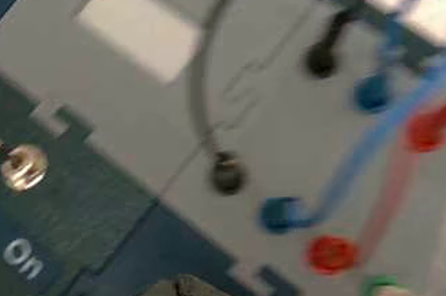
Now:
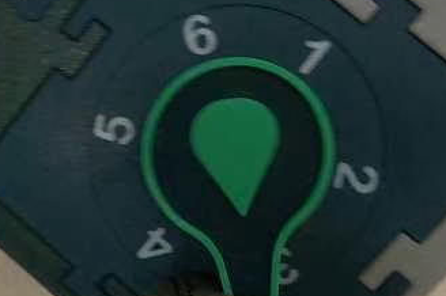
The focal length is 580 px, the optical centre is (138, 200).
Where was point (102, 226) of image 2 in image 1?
out of view
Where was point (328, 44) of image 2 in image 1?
out of view
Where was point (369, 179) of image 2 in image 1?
out of view
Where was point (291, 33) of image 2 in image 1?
out of view
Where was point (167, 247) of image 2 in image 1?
out of view
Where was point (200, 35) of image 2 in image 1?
out of view
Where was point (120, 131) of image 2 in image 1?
out of view
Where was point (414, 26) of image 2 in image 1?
out of view
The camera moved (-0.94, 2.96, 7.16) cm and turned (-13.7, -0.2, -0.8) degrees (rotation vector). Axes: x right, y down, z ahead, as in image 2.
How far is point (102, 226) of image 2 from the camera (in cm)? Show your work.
In image 1: out of view, so can't triangulate
Depth ≈ 15.3 cm
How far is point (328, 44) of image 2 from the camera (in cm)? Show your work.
In image 1: out of view, so can't triangulate
Depth ≈ 14.1 cm
